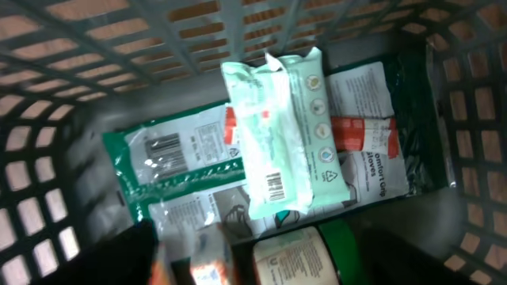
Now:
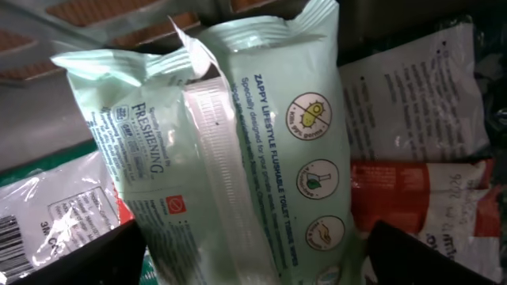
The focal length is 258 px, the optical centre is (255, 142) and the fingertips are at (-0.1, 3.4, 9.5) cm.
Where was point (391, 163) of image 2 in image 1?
[348, 118]
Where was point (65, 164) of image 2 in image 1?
[202, 111]
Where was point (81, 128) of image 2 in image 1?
[211, 97]
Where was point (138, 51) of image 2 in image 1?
[248, 65]
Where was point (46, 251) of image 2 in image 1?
[190, 150]
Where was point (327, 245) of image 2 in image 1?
[323, 136]
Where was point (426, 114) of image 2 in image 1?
[364, 98]
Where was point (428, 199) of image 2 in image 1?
[364, 132]
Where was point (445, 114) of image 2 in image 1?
[372, 99]
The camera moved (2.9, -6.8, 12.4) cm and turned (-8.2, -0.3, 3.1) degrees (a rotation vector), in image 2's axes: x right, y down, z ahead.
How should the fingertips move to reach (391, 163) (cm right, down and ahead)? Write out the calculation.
Match in image 1: (348, 118)
Lens distortion: small
Corrected for the turn = (348, 118) rotated by (8.2, 0.3, -3.1) degrees = (349, 75)
Disparity in y = 75 - 163 = -88 px
Pixels from centre = 75 - 142 = -67 px
Depth = (focal length × move down - pixels from centre × move ahead) / disparity = (258 × (-6.8) - (-67) × 12.4) / (-88) = (-1754.4 - (-830.8)) / (-88) = -923.6 / (-88) = 10.5 cm
Right of the camera = (x - centre x) × depth / focal length = (391 - 255) × 10.5 / 258 = 5.5 cm
Down from the camera = (y - centre y) × depth / focal length = (163 - 142) × 10.5 / 258 = 0.9 cm
Offset = (right, down, depth) - fingertips = (5.5, 0.9, 10.5) - (-0.1, 3.4, 9.5) = (5.6, -2.5, 1.0) cm
Between the fingers? no
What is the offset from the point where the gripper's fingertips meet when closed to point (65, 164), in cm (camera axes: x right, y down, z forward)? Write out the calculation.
Match in image 1: (202, 111)
Lens distortion: small
Corrected for the turn = (202, 111) rotated by (8.2, 0.3, -3.1) degrees = (199, 76)
Disparity in x = 199 - 65 = 134 px
Pixels from centre = 199 - 255 = -56 px
Depth = (focal length × move right - pixels from centre × move ahead) / disparity = (258 × 2.9 - (-56) × 12.4) / 134 = (748.2 - (-694.4)) / 134 = 1442.6 / 134 = 10.8 cm
Right of the camera = (x - centre x) × depth / focal length = (65 - 255) × 10.8 / 258 = -8.0 cm
Down from the camera = (y - centre y) × depth / focal length = (164 - 142) × 10.8 / 258 = 0.9 cm
Offset = (right, down, depth) - fingertips = (-8.0, 0.9, 10.8) - (-0.1, 3.4, 9.5) = (-7.9, -2.5, 1.3) cm
Between the fingers? no
